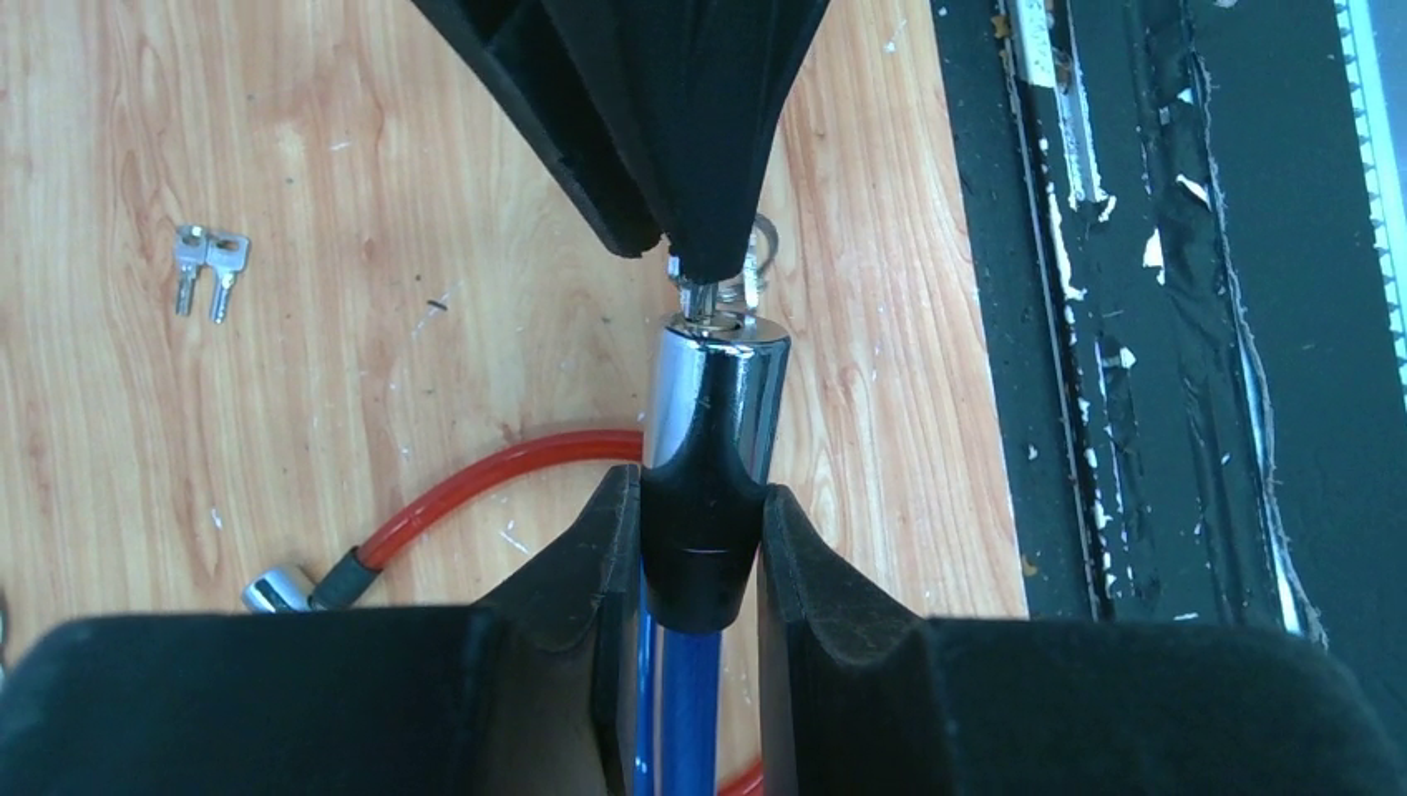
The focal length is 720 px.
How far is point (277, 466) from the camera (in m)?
0.325
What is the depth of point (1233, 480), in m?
0.278
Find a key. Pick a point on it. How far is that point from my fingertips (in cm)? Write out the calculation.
Where the fingertips would meet: pixel (712, 494), depth ≈ 14.9 cm
Key: pixel (226, 256), depth ≈ 32.8 cm
Ahead = object depth − fingertip depth = 32.8 − 14.9 = 17.9 cm
Right of the fingertips ≈ -22.6 cm
Down from the fingertips ≈ -8.8 cm
Distance = √(ahead² + right² + down²) = √(17.9² + (-22.6)² + (-8.8)²) = 30.1 cm
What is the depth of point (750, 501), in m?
0.127
